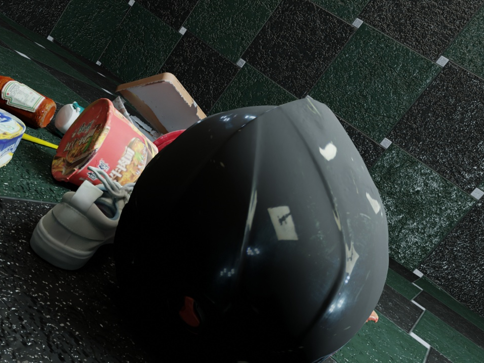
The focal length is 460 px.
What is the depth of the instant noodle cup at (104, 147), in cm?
69.3
